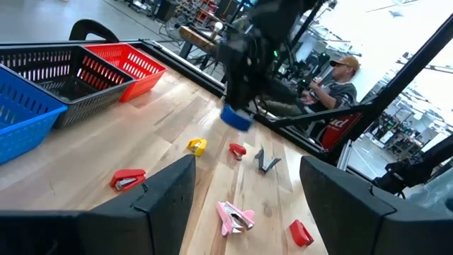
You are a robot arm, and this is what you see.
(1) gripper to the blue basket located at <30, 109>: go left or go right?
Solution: left
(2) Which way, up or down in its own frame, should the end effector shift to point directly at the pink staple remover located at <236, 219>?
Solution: down
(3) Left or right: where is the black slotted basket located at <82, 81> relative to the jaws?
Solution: left
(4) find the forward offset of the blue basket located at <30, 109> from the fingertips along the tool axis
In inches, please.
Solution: 5.7
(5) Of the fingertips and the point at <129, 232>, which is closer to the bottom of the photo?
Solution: the point at <129, 232>
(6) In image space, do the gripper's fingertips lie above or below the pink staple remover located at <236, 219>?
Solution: above
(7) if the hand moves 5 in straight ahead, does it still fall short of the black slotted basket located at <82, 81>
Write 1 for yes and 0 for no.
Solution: 1
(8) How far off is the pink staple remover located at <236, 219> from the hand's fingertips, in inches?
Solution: 9.2
